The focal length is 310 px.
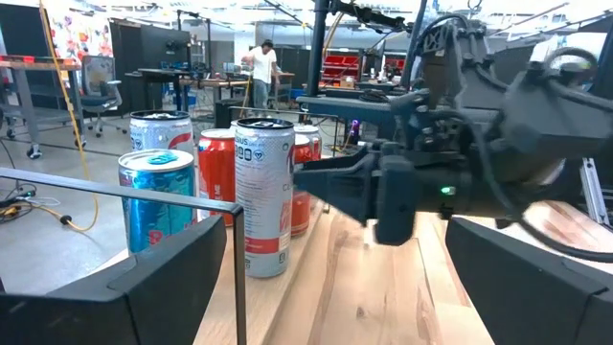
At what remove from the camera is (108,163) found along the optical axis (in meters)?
3.410

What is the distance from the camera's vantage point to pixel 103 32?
4.338 metres

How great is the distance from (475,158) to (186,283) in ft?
0.819

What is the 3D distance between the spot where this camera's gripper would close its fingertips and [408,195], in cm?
12.3

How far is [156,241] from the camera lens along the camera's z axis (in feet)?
0.769

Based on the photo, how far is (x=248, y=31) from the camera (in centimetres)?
467.8

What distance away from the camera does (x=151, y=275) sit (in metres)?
0.065

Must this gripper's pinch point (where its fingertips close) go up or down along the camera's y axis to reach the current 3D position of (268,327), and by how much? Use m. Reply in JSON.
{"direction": "down", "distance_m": 0.111}

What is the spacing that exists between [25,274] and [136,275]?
235.0 cm

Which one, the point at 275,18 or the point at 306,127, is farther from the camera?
the point at 275,18

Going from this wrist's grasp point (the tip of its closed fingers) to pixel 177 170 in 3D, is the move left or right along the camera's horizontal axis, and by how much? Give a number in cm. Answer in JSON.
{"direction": "left", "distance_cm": 10.6}

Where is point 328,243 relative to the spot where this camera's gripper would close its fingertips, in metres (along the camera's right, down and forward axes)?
(0.019, 0.086, 0.373)

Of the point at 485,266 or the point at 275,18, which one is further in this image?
the point at 275,18

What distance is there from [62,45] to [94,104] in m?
0.873

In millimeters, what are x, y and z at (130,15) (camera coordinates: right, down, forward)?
(-2698, -2424, 4640)

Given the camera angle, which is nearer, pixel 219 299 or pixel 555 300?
pixel 555 300

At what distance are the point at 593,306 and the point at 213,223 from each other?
0.093 m

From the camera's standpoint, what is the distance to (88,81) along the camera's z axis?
13.813 ft

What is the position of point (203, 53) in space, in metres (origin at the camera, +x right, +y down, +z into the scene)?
(-1.615, -1.880, 4.719)

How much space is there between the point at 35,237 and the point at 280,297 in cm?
260.3

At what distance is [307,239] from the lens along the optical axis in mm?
408

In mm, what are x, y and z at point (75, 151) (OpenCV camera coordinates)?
(-2838, -296, 3724)

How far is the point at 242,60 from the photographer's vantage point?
15.190ft

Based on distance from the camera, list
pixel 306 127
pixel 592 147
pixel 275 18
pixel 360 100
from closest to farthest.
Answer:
pixel 592 147 < pixel 306 127 < pixel 360 100 < pixel 275 18

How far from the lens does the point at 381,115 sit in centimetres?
100.0

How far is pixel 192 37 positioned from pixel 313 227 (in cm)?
503.7

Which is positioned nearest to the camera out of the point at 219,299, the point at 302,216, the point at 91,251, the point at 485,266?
the point at 485,266
